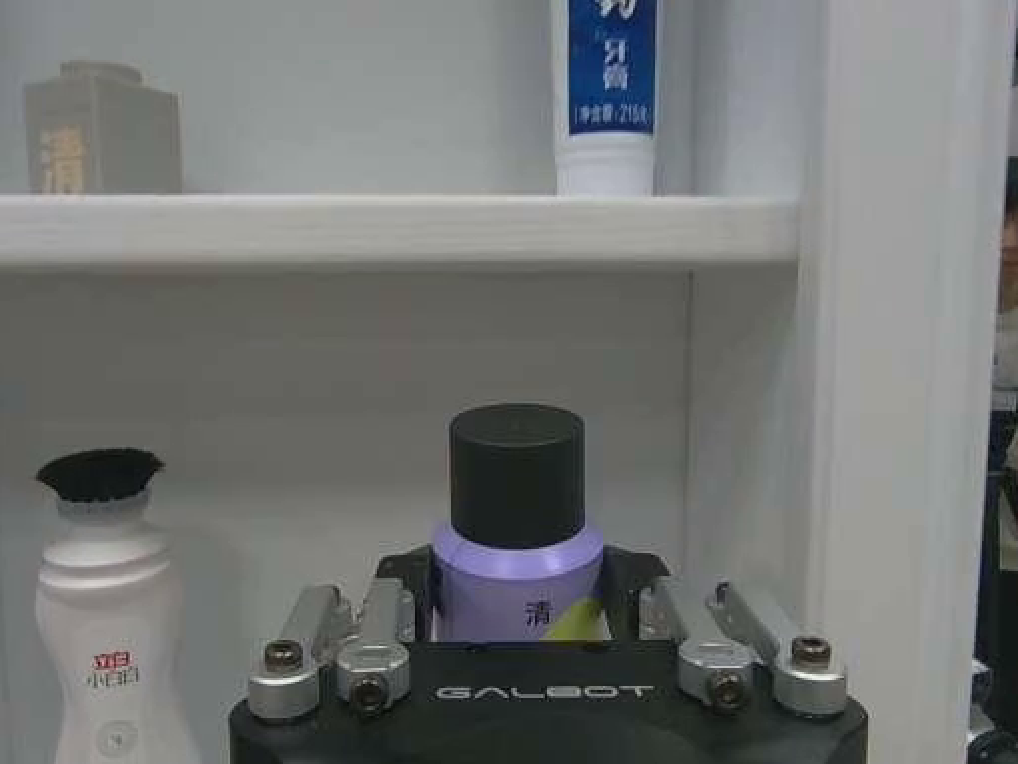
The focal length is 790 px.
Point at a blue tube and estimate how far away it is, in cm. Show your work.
Position in the image: (608, 43)
Endpoints: (554, 48), (656, 48)
Span in the image = 656 - 554 = 102 px
Physical span ≈ 3.2 cm
Depth = focal length × physical span / span in the image = 790 × 3.2 / 102 = 24.8 cm
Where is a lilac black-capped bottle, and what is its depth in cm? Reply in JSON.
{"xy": [516, 536], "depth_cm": 18.1}
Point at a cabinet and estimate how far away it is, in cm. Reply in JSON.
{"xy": [333, 229], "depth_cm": 20.4}
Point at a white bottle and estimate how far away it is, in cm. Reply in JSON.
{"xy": [117, 672], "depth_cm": 23.5}
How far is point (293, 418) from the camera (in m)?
0.300
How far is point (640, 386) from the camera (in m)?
0.308
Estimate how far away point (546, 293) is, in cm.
30.2
